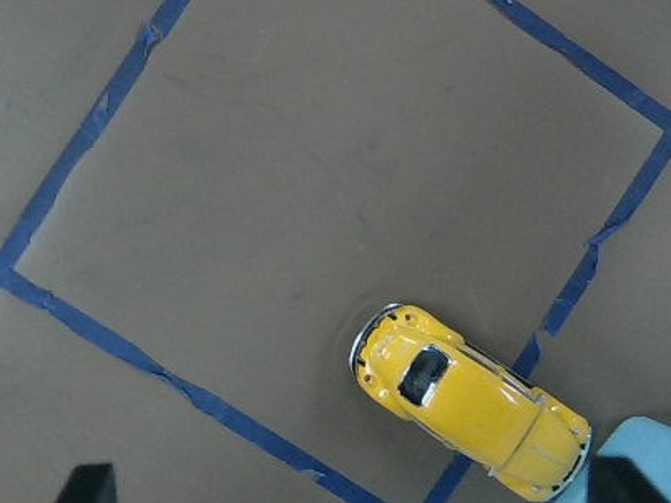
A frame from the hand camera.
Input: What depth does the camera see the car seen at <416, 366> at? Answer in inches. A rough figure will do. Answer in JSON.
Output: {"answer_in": 14}
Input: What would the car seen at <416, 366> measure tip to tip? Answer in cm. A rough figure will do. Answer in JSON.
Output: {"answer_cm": 12}
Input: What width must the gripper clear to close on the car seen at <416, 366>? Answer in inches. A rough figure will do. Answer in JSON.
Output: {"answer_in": 2}
